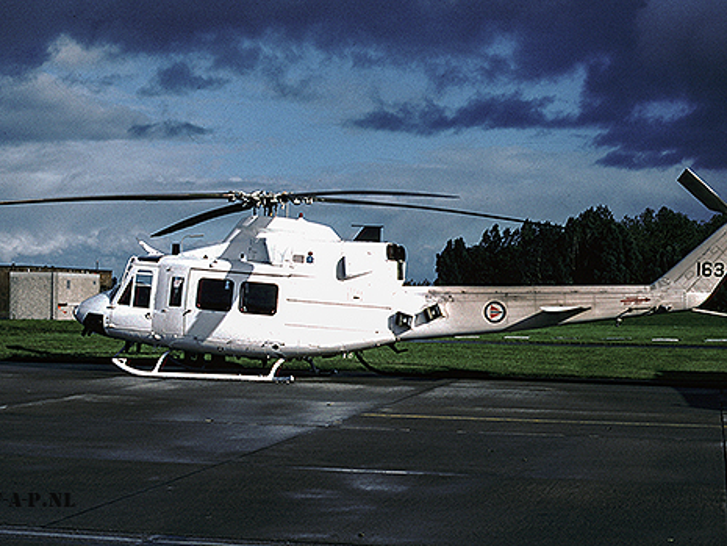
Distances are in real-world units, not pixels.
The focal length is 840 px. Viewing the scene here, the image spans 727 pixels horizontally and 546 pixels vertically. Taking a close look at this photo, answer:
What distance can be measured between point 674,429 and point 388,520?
22.8 feet

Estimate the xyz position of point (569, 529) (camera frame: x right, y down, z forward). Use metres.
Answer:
(1.73, 2.15, 7.06)

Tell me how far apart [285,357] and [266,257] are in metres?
2.38

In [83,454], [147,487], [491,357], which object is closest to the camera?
[147,487]

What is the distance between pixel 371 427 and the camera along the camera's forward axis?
12498 millimetres

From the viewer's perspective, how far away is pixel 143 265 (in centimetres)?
2024

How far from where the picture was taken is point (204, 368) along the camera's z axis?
21.3 metres

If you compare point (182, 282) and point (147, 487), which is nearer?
point (147, 487)

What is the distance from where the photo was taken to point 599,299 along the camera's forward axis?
62.0ft

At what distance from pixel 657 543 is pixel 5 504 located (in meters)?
5.67

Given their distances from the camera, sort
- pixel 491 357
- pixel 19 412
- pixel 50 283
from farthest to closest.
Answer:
pixel 50 283 → pixel 491 357 → pixel 19 412

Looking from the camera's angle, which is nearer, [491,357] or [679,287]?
[679,287]

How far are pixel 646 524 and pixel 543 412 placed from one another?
7.24 meters

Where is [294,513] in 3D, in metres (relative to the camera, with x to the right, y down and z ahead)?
(-0.62, 2.15, 7.46)

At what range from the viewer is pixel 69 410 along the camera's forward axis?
13.9m

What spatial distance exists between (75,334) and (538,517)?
1340 inches

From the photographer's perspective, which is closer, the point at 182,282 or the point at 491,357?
the point at 182,282

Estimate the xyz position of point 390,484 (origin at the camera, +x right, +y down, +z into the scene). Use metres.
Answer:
(0.28, 2.21, 8.76)

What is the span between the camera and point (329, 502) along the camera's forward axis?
26.0 feet

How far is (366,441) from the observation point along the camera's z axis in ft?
37.0

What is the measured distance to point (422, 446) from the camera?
11021 mm

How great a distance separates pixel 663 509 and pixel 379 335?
463 inches

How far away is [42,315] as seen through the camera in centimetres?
5285
